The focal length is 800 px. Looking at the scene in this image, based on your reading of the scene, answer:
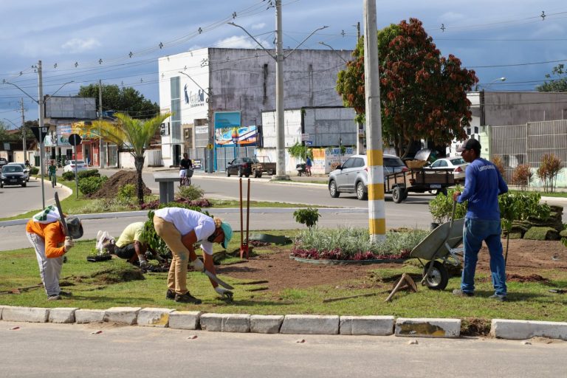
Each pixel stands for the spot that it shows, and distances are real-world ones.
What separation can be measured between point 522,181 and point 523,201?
20.1 metres

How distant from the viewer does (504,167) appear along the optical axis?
36.5 m

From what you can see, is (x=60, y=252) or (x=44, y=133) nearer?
(x=60, y=252)

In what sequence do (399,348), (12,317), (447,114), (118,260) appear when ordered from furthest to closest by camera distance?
(447,114), (118,260), (12,317), (399,348)

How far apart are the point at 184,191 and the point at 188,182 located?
28.7ft

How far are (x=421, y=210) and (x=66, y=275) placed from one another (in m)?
15.4

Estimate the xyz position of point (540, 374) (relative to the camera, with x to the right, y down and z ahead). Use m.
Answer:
(1.98, 1.44, 6.19)

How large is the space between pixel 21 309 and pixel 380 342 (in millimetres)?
4369

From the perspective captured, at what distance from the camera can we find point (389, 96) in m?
41.0

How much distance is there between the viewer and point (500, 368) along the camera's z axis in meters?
6.43

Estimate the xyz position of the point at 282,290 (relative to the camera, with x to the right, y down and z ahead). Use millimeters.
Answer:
(-14, 1312, 10336)

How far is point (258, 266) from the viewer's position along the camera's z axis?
12.7 meters

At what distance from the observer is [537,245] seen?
44.9 feet

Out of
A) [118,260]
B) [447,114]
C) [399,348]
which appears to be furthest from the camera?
[447,114]

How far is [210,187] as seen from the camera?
143 feet

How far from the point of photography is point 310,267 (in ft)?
40.3

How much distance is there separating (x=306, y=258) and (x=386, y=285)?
280cm

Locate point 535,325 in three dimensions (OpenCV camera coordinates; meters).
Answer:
(2.39, 1.29, 7.57)

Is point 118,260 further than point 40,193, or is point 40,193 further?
point 40,193

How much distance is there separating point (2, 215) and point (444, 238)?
23.3 metres

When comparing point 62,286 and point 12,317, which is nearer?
point 12,317

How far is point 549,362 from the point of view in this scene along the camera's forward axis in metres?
6.59

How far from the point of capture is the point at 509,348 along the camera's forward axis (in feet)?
23.6
